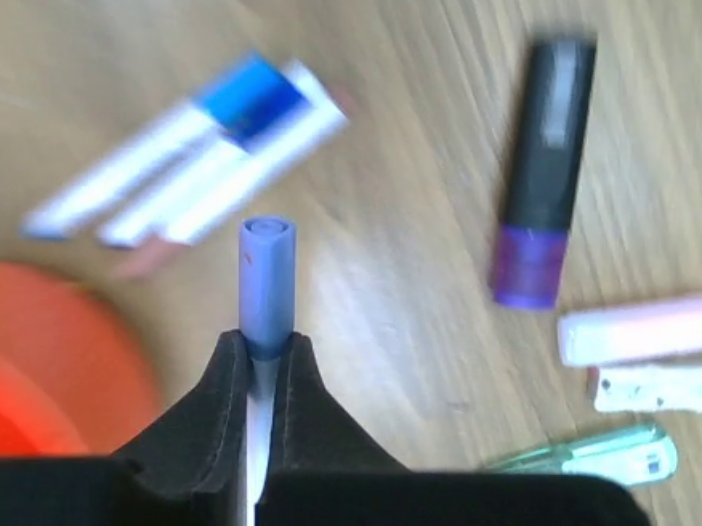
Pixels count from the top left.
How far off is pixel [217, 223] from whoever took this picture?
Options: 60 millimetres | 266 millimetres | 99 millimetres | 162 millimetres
266 millimetres
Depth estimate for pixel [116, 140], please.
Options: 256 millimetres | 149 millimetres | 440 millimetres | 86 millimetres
256 millimetres
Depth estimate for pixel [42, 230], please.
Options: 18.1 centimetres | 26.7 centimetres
26.7 centimetres
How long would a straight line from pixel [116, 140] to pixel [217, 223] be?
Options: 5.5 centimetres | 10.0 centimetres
5.5 centimetres
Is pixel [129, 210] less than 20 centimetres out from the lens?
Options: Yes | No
No
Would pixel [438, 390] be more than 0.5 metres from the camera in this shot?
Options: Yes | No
No
